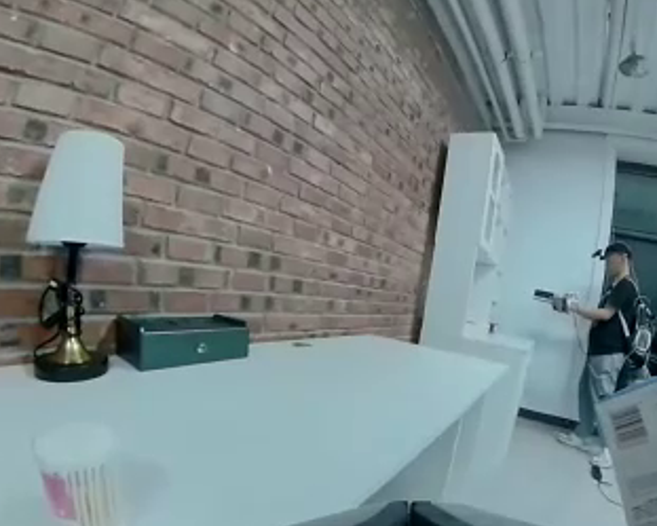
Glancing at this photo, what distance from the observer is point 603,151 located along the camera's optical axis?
2446 millimetres

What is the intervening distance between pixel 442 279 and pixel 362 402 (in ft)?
4.717

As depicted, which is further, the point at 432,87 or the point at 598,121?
the point at 598,121

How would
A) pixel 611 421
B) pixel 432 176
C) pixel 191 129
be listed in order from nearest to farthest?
pixel 611 421, pixel 191 129, pixel 432 176

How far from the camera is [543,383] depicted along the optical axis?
2365mm

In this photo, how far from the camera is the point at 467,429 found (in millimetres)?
1015

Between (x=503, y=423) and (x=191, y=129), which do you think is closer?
(x=191, y=129)

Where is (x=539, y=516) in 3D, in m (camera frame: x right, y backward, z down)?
(0.993, -0.993, 1.218)

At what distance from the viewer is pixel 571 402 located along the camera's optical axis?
217.2 cm

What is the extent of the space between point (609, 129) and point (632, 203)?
2.606 feet

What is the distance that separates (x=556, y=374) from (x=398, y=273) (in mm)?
2058

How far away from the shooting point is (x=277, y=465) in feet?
0.984

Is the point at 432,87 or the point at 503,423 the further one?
the point at 432,87

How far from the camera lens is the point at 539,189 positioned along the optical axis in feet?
9.041

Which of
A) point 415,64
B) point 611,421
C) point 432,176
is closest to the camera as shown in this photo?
point 611,421

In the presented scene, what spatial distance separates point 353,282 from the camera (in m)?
1.369

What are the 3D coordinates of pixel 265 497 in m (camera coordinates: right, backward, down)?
(-0.069, -0.242, 0.204)

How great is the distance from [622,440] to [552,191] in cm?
334.0

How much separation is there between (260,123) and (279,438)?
0.861 meters

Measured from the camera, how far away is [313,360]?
2.677 feet

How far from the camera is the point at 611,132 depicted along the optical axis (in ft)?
7.741

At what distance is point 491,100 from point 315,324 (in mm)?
2483

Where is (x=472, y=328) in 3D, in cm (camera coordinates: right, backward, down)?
(94.9, -194.0, 41.3)
